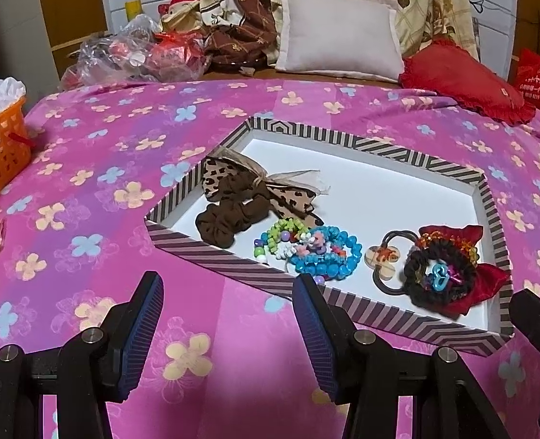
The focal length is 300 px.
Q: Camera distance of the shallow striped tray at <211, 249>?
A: Maybe 0.225 m.
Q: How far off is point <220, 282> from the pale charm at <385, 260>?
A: That's roughly 0.146 m.
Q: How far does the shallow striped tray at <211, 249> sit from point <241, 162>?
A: They're about 0.117 m apart.
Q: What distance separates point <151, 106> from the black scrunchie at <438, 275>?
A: I get 0.572 m.
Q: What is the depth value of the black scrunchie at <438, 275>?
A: Maybe 0.218 m.
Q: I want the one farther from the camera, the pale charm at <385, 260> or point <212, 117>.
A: Point <212, 117>.
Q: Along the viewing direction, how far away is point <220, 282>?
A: 0.243 m from the camera.
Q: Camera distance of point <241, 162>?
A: About 0.305 m from the camera.
